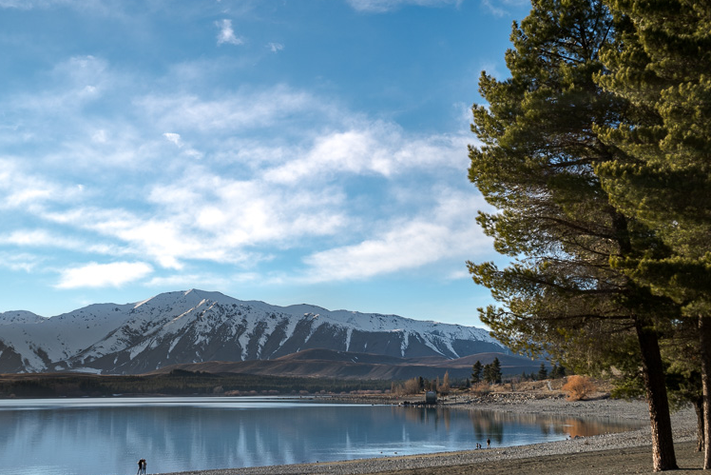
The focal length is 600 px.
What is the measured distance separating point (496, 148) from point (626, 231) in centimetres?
433

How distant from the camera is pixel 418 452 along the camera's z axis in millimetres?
58942

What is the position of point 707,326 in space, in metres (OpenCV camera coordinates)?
(10.92, 2.72, 18.74)

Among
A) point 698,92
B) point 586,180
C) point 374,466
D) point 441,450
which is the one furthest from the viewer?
point 441,450

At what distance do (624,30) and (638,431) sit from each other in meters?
53.1

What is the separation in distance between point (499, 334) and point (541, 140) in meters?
5.85

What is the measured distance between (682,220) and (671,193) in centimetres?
83

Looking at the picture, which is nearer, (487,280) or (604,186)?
(604,186)

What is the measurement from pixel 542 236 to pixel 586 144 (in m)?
3.00

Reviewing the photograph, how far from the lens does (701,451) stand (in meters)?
26.9

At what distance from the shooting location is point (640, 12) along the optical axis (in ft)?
45.3

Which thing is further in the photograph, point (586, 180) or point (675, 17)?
point (586, 180)

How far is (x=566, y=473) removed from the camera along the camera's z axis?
23.5 metres

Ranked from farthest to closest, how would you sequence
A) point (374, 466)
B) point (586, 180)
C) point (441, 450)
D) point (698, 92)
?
point (441, 450)
point (374, 466)
point (586, 180)
point (698, 92)

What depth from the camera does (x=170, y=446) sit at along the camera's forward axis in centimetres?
7219

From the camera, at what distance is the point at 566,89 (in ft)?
55.3

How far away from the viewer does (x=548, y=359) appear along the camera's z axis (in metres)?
18.8

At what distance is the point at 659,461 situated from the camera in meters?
19.5

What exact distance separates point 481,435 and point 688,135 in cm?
7304

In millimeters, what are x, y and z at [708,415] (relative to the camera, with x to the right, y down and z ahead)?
(11366, 5695, 19603)

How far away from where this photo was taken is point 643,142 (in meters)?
14.6

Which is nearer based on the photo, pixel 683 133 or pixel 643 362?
pixel 683 133

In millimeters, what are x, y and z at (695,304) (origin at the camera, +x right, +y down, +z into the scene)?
(7759, 1505, 13767)
